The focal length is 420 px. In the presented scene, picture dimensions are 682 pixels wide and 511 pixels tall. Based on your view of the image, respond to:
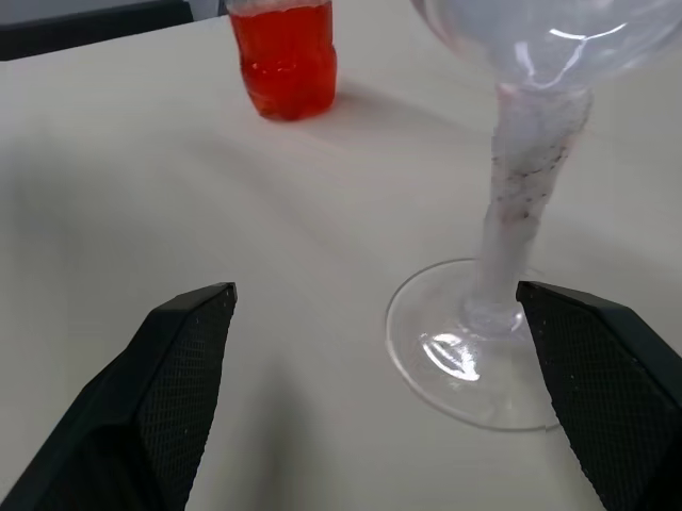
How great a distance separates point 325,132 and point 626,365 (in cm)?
24.0

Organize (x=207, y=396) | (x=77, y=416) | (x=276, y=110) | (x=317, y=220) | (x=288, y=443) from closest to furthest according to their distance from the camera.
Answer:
(x=77, y=416), (x=207, y=396), (x=288, y=443), (x=317, y=220), (x=276, y=110)

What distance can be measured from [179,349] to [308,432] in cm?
7.0

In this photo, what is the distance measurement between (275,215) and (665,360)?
0.559 ft

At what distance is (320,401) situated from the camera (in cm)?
13.3

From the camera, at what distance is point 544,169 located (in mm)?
91

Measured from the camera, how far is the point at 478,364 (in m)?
0.137

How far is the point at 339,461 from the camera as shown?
4.67 inches

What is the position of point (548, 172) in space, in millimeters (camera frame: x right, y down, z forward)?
(47, -18, 92)

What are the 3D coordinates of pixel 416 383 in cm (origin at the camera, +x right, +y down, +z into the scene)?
(2.6, 4.1, 13.5)

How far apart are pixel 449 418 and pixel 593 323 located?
6.5cm

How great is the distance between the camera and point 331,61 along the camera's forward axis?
285mm

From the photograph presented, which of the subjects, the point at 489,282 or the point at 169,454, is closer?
the point at 169,454

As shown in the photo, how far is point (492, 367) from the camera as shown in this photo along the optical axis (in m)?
0.135

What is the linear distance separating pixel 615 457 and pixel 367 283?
0.108 metres

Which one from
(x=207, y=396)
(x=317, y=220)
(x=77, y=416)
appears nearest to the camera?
(x=77, y=416)

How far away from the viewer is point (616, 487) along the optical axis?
67 mm

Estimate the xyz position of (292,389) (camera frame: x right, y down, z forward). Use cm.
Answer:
(-1.4, 4.4, 13.7)

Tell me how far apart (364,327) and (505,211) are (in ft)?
0.231

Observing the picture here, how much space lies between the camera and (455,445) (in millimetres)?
119

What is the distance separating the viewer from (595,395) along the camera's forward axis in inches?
2.84

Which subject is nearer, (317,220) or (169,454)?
(169,454)
